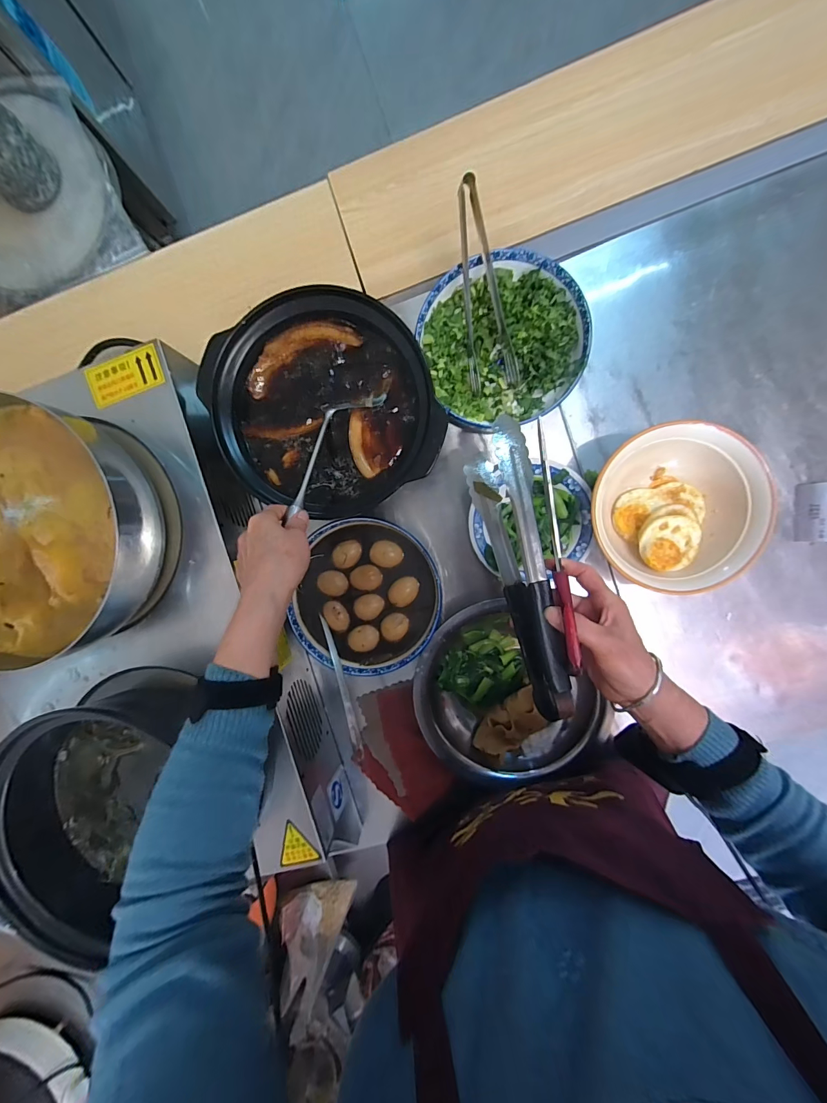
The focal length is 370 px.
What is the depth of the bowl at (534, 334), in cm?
51.5
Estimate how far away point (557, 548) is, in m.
0.35
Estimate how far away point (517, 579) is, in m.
0.36
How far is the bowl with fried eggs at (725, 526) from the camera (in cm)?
49.2
